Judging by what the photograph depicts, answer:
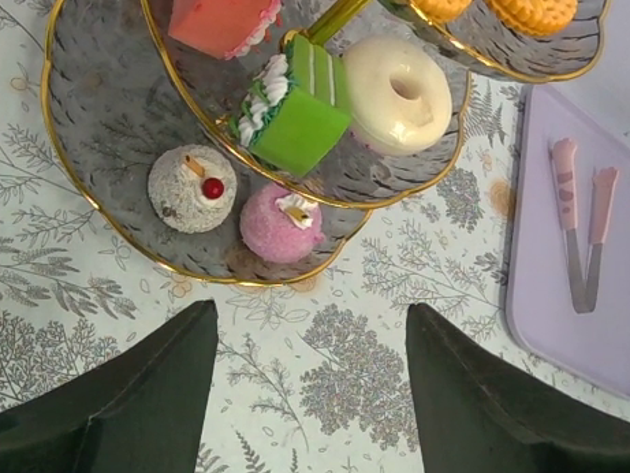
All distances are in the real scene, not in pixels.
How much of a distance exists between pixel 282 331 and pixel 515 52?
0.788ft

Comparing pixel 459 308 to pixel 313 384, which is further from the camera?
pixel 459 308

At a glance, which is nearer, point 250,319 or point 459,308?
point 250,319

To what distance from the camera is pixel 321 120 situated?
0.260 meters

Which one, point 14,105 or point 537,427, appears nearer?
point 537,427

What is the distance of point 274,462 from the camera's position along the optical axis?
0.376 metres

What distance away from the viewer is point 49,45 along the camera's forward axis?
0.328 meters

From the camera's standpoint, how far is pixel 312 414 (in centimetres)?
39.9

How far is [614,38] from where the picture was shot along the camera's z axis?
2.031ft

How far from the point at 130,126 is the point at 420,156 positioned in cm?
18.8

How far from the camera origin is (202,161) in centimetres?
36.0

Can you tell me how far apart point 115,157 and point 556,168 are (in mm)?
459

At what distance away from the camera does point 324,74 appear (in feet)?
0.923

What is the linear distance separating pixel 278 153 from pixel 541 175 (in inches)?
16.81

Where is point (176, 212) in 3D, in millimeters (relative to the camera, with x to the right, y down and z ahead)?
(-85, -15, 363)

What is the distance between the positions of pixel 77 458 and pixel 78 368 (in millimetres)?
286

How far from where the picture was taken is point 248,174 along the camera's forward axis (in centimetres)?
42.2

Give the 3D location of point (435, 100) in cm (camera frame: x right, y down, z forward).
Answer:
(6.5, -7.3, 31.6)

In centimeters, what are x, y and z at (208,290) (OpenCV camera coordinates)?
(-6.9, 3.5, 38.1)

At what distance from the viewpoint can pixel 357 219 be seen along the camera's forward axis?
1.390ft

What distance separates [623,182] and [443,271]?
1.142 ft

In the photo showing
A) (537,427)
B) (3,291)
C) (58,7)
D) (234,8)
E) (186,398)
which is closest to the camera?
(537,427)

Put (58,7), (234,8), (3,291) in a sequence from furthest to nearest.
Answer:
(58,7)
(3,291)
(234,8)
